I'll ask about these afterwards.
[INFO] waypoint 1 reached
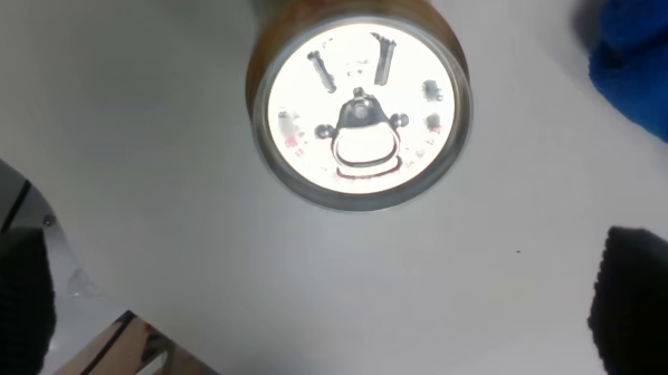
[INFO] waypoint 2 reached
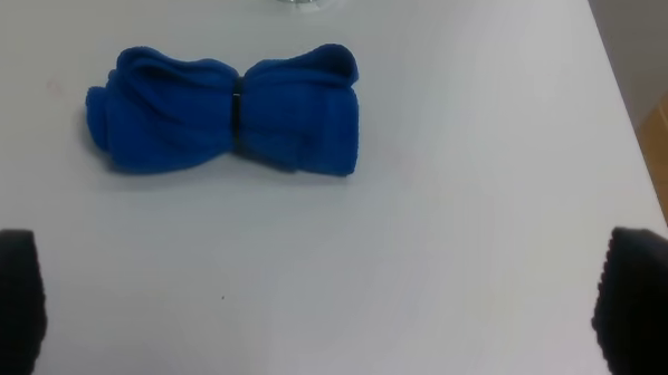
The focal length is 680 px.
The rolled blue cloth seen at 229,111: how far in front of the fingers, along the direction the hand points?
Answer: About 0.268 meters
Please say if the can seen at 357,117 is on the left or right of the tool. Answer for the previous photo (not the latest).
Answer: Right
